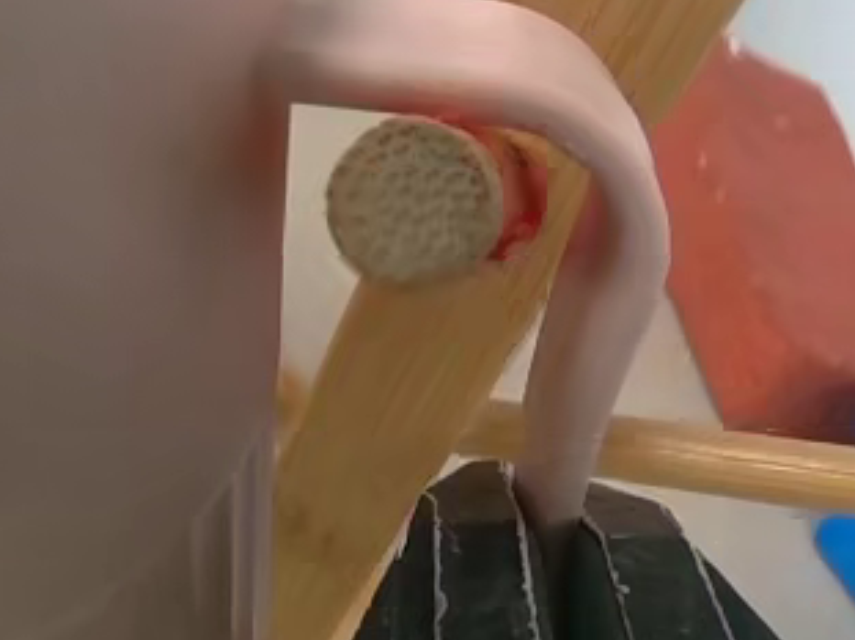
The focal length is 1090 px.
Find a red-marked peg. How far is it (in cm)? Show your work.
Location: (419, 201)
Edges: (437, 122), (437, 281)
Size in the image = 281 - 122 = 159 px
True size ~ 1.1 cm
Depth = focal length * true size / size in the image = 1090 * 1.1 / 159 = 7.5 cm
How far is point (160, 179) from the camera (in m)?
0.07
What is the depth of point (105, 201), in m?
0.07
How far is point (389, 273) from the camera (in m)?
0.07
